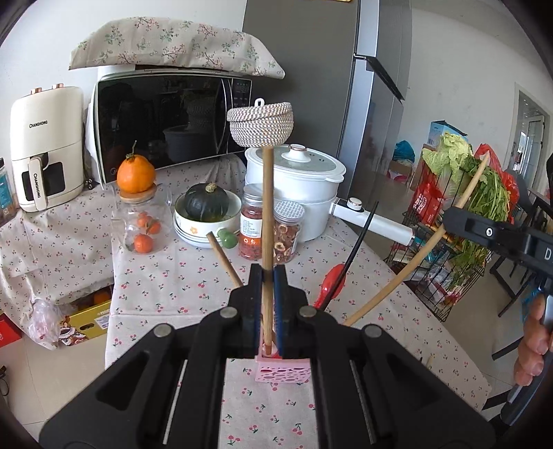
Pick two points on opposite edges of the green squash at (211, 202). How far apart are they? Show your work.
Physical size: about 9.9 cm
Opposite edges: (183, 202), (229, 202)
Size in pixels = 229 - 183 = 46 px
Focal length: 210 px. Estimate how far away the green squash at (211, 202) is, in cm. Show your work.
Distance from the camera = focal length * physical size / size in pixels = 210 * 9.9 / 46 = 45.2 cm
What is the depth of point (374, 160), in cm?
81.1
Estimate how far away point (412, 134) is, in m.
2.07
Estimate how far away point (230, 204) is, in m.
0.48
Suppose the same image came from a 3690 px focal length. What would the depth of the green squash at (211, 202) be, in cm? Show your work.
Distance from the camera = focal length * physical size / size in pixels = 3690 * 9.9 / 46 = 794.2 cm
